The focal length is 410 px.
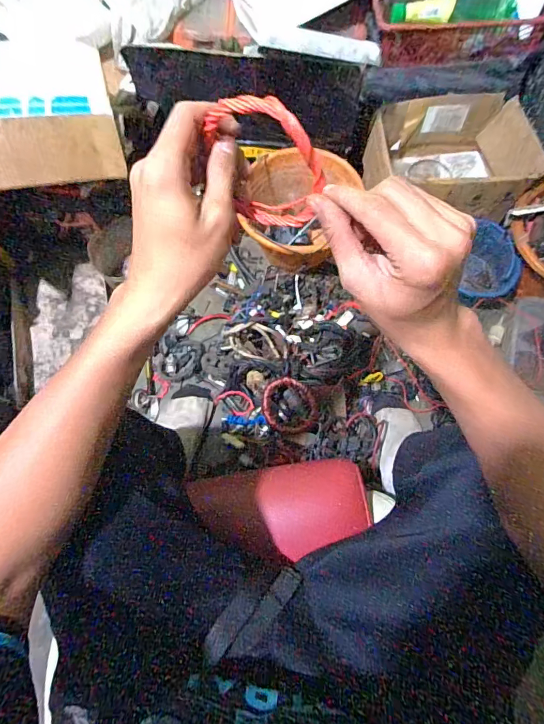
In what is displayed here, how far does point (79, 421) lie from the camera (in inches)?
11.19

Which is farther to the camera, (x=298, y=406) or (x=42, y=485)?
(x=298, y=406)

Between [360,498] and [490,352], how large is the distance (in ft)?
1.189

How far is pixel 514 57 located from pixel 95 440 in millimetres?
1033

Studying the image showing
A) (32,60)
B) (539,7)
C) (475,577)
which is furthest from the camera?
(539,7)

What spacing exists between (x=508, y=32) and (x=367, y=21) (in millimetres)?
268

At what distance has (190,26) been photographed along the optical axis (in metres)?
0.817

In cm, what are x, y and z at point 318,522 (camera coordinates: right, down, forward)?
(6.4, 22.1, 56.8)

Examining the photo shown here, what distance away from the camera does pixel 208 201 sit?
267 mm

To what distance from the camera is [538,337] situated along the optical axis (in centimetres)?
87.4

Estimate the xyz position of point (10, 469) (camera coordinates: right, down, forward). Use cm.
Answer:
(-17.7, 7.3, 27.9)

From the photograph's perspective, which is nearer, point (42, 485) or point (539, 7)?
point (42, 485)

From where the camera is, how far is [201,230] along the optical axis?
0.262 meters

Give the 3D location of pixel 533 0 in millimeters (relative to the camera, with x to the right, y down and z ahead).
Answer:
(495, -685, 779)

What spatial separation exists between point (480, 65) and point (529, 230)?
347mm

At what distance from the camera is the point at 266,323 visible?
804mm

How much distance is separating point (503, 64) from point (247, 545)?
3.303 ft

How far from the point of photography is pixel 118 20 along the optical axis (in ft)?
2.622

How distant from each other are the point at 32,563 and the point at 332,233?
0.996 ft

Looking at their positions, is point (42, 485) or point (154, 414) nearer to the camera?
point (42, 485)

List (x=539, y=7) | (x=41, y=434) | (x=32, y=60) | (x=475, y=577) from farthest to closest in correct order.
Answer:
(x=539, y=7) > (x=32, y=60) > (x=475, y=577) > (x=41, y=434)

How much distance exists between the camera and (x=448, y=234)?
0.232m

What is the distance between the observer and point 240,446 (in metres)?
0.776
